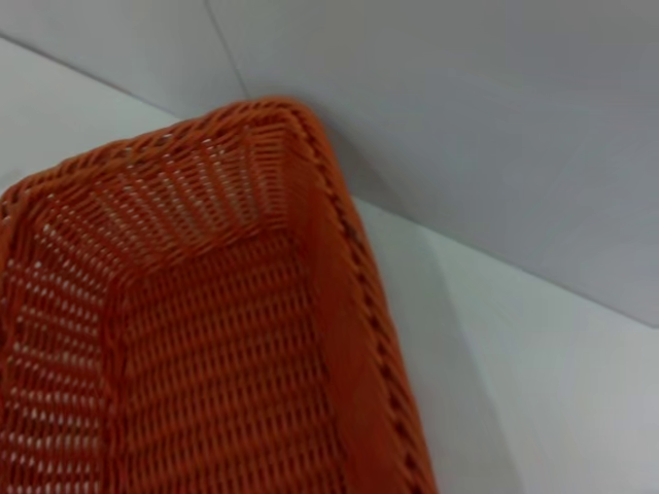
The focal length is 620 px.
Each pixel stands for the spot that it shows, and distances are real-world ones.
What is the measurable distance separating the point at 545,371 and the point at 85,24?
41.4 centimetres

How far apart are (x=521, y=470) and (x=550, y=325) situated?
8.1cm

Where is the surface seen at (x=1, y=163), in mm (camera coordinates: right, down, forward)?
(-289, -74, 543)

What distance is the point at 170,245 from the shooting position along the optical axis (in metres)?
0.423

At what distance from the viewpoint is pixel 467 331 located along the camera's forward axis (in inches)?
14.05

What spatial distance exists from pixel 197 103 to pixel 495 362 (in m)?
0.288

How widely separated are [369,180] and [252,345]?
0.414 ft

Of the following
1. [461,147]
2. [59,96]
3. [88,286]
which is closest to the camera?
[461,147]

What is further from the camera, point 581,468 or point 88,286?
point 88,286

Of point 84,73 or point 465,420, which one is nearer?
point 465,420

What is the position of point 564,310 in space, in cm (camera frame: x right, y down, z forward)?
(12.8, 3.5, 35.1)

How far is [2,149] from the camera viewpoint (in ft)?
1.814

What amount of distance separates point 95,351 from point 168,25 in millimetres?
212

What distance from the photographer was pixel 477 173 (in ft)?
1.027

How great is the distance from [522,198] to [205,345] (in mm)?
210

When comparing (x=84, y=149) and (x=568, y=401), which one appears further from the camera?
(x=84, y=149)

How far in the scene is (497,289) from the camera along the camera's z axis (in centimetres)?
36.7

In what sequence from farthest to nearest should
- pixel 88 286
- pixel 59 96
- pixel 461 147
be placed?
1. pixel 59 96
2. pixel 88 286
3. pixel 461 147

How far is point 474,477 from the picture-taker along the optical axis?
315mm

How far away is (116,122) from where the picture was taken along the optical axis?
0.537 meters

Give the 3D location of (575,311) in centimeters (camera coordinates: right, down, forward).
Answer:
(13.3, 3.5, 34.9)

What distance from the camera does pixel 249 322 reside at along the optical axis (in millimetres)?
394

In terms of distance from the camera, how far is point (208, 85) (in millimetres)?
434
